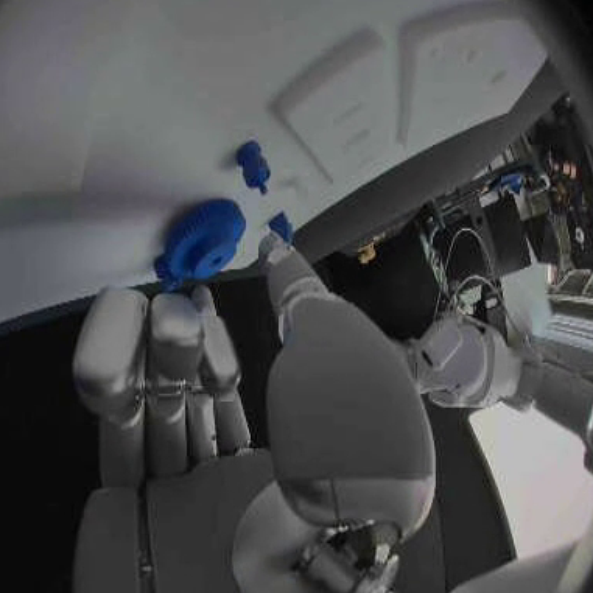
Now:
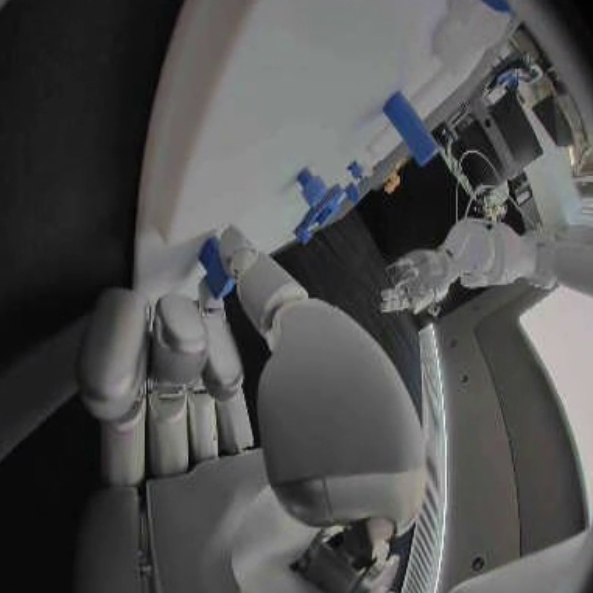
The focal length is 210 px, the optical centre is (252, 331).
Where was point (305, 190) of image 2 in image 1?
moved
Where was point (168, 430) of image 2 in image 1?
moved
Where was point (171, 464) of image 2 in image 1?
moved
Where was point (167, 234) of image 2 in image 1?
moved
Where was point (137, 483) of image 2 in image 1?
on the gripper
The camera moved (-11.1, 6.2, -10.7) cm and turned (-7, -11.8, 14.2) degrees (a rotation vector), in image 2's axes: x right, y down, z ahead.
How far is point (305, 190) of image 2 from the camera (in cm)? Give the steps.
Match in image 1: it moved, so can't triangulate
Estimated depth ≈ 9.9 cm
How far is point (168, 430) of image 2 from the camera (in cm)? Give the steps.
Match in image 1: it moved, so can't triangulate
Estimated depth ≈ 8.7 cm
